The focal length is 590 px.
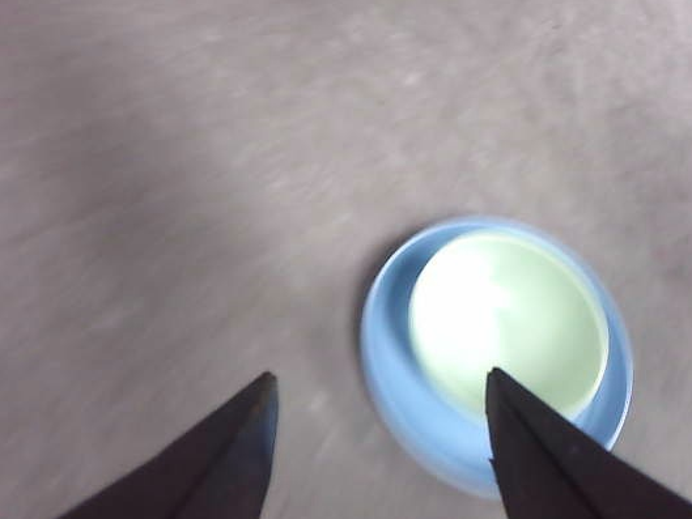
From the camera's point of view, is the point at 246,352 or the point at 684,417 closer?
the point at 246,352

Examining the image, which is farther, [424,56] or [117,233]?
[424,56]

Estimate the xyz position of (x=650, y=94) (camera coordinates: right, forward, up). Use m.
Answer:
(0.309, 0.583, 0.167)

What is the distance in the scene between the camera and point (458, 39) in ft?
1.86

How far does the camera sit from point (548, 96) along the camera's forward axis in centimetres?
55.7

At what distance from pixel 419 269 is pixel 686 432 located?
23.7 centimetres

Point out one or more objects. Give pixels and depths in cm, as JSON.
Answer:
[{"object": "blue plate", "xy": [387, 351], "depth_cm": 41.7}, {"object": "green bowl", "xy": [508, 320], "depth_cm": 45.0}]

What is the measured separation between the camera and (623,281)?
487 mm

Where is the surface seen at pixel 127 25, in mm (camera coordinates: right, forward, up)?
(-181, 504, 195)

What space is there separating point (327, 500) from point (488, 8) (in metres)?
0.48

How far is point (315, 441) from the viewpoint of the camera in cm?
39.5

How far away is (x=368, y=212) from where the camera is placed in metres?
0.47

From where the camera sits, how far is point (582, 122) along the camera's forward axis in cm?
55.2

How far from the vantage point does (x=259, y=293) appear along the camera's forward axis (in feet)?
1.41

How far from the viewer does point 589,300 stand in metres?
0.41

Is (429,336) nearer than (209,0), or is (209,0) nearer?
(429,336)

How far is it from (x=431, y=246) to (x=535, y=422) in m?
0.36

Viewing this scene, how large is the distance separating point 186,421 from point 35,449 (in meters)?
0.09
